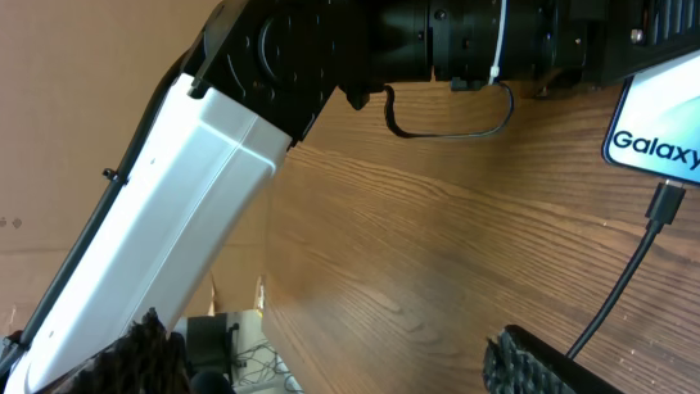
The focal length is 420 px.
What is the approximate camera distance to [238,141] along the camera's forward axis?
0.620 feet

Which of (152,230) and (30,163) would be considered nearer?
(152,230)

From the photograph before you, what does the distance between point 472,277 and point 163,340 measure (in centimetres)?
36.3

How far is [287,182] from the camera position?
0.81 metres

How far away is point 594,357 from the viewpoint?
30.9 cm

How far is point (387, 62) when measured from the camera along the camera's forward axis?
0.741 ft

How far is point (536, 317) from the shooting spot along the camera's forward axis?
1.150 ft

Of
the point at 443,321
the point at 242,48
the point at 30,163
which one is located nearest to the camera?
the point at 242,48

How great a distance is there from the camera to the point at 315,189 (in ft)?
2.30

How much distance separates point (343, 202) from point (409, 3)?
0.42 meters

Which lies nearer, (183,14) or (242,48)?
(242,48)

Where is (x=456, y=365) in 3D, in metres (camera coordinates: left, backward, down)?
(-0.108, -0.425, 0.170)

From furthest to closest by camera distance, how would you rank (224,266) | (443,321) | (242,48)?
1. (224,266)
2. (443,321)
3. (242,48)

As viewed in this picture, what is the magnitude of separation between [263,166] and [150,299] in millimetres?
86

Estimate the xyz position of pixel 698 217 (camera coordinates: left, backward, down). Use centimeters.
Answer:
(-21.3, -25.7, 1.3)

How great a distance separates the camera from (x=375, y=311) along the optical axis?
549 mm

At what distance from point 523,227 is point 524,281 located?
1.82 inches

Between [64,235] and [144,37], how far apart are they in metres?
0.37

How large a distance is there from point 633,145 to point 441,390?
0.31 meters

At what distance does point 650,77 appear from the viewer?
255mm

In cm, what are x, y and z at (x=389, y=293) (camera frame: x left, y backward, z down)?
(-4.9, -52.1, 12.0)

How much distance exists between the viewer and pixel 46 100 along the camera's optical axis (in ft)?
2.19

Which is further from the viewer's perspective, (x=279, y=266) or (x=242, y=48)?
(x=279, y=266)
